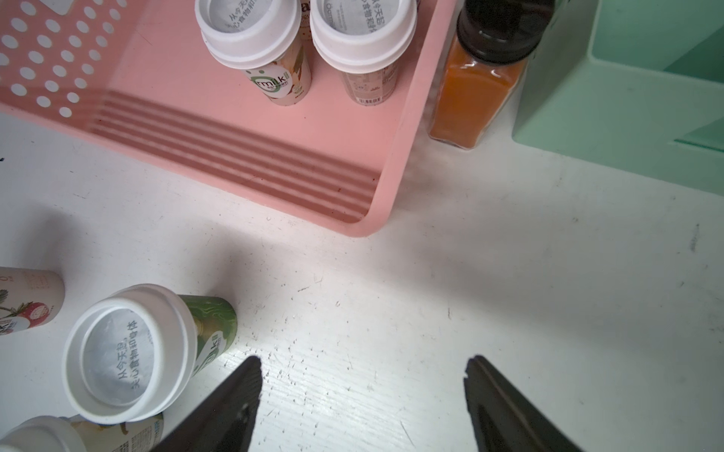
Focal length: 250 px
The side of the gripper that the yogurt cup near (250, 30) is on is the left.
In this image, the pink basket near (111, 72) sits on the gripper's left.
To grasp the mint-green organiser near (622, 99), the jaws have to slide right.
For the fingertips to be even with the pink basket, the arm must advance 22.9 cm.
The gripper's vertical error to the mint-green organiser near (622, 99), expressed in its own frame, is 8.3 cm up.
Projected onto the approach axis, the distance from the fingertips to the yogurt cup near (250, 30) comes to 13.3 cm.
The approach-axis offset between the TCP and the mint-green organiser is 10.0 cm.
